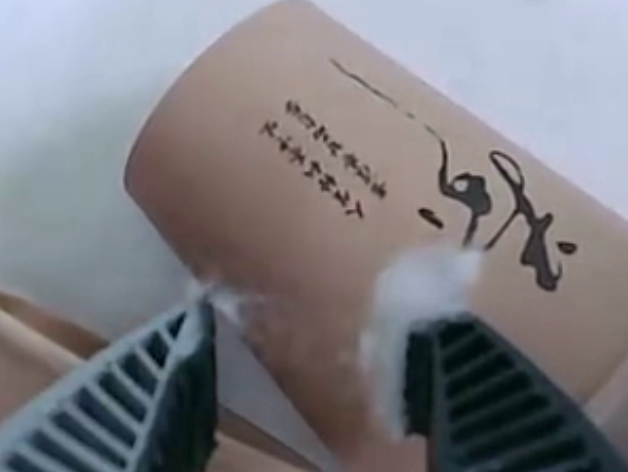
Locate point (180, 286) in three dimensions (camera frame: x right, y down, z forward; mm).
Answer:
(-28, 11, 204)

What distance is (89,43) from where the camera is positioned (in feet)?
0.696

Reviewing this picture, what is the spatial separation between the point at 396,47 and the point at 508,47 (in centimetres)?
2.8

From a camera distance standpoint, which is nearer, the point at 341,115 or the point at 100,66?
the point at 341,115

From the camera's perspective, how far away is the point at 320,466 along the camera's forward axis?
0.658 ft

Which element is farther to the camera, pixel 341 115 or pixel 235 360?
pixel 235 360

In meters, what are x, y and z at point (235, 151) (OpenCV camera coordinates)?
(-0.013, -0.014, 0.157)

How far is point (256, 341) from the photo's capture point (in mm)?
165

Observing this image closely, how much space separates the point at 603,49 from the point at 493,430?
0.509ft

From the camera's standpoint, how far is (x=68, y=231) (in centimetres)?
20.2

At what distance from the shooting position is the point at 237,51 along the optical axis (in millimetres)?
161

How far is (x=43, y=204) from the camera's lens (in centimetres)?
20.2

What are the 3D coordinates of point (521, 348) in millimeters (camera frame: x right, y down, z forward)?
(30, 16, 141)

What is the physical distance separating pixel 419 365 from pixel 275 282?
3.5 centimetres

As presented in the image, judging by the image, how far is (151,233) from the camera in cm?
20.5

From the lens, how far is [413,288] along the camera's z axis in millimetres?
146

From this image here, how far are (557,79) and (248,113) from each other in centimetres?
10.2

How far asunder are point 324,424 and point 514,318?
0.038 metres

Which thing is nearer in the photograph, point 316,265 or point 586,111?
point 316,265

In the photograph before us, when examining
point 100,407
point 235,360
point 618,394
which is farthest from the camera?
point 235,360

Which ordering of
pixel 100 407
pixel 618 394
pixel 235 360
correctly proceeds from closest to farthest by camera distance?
pixel 100 407
pixel 618 394
pixel 235 360

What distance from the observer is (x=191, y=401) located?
121 mm

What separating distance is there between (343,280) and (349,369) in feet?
0.045
